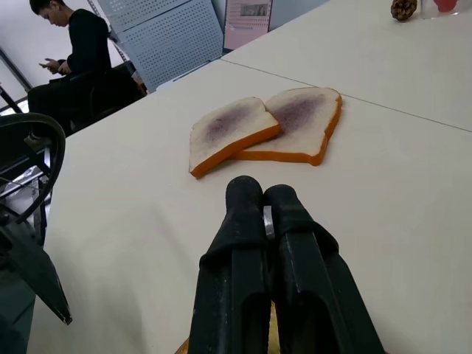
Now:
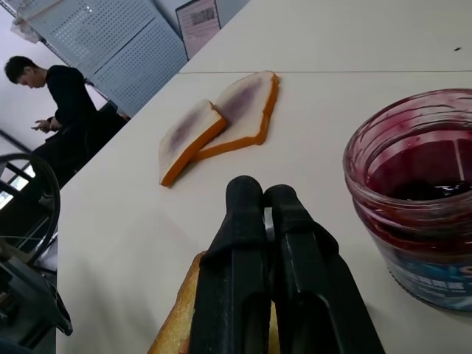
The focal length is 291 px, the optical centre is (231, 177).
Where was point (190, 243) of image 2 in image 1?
hidden
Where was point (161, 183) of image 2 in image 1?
[192, 172]
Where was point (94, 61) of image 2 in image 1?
[128, 18]
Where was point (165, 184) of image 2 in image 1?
[195, 174]
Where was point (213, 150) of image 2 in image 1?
[259, 155]
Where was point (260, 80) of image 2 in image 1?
[323, 96]
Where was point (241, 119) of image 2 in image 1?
[297, 132]
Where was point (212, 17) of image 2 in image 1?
[264, 14]
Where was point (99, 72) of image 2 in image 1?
[129, 31]
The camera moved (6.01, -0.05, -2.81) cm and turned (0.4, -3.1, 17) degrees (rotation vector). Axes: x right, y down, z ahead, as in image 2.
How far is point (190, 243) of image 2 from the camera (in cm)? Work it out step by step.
Same point in image 1: hidden, so can't triangulate
Depth by eye ~ 26.9 cm
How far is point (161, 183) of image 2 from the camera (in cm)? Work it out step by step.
Same point in image 1: (192, 172)
Lens distortion: small
With the camera's turn undone = (192, 172) rotated by (-0.4, 3.1, -17) degrees = (208, 183)
Shift in x = 208 - 161 = 47 px
Pixels from centre = 208 - 231 = -23 px
Depth = (focal length * move right - pixels from centre * move ahead) / shift = (291 * 6.01 - (-23) * (-2.81)) / 47 = (1748.91 - 64.63) / 47 = 1684.28 / 47 = 35.8 cm
